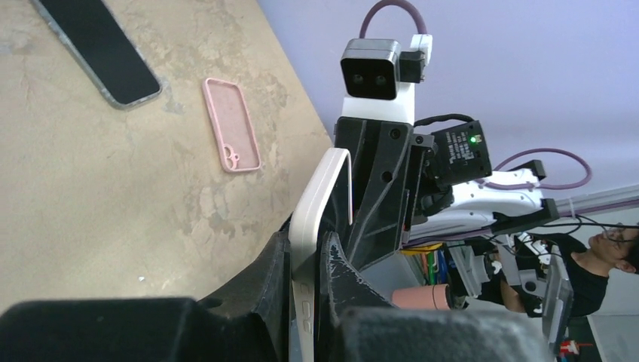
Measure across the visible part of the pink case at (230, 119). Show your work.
True span ≈ 15.6 cm
Edge pixels: (220, 80), (243, 171)
Span in pixels = √((243 - 220)² + (171 - 80)²) = 94 px
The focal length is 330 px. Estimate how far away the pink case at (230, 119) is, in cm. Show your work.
Depth = focal length · true span / span in pixels = 330 · 15.6 / 94 = 54.8 cm
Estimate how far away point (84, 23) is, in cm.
36.3
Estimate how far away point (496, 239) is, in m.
0.791
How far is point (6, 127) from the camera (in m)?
0.291
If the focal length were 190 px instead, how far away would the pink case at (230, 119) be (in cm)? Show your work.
Depth = focal length · true span / span in pixels = 190 · 15.6 / 94 = 31.5 cm
